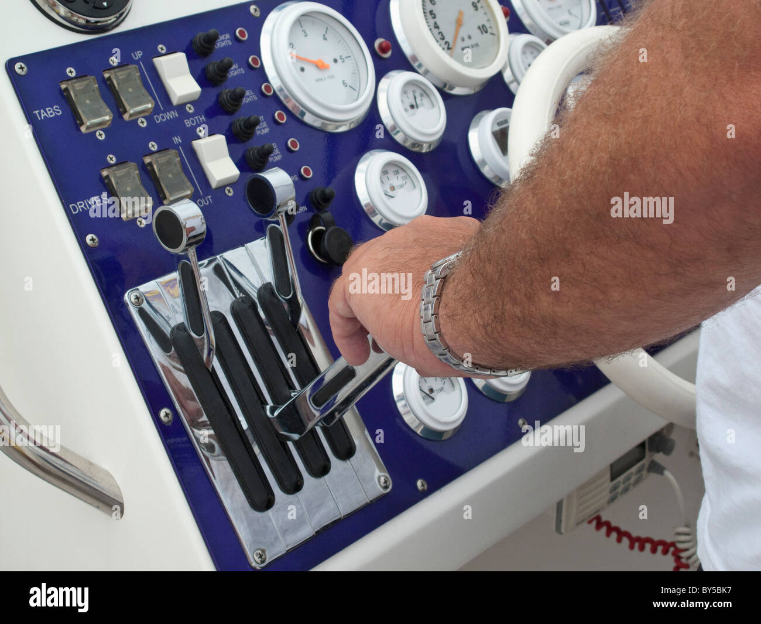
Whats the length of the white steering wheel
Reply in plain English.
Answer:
At full length, the white steering wheel measures close to 31.3 centimeters.
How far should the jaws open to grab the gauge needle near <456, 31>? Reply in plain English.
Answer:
The gauge needle near <456, 31> is roughly 0.4 centimeters across.
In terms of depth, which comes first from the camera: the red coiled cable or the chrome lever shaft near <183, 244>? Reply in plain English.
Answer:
The nearer to the camera, of the red coiled cable and the chrome lever shaft near <183, 244>, is the chrome lever shaft.
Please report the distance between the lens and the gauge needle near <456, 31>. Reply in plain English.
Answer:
In camera coordinates, the gauge needle near <456, 31> has a depth of 96.5 centimeters.
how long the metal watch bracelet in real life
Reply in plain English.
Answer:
Measured along its longest side, the metal watch bracelet is about 7.0 centimeters.
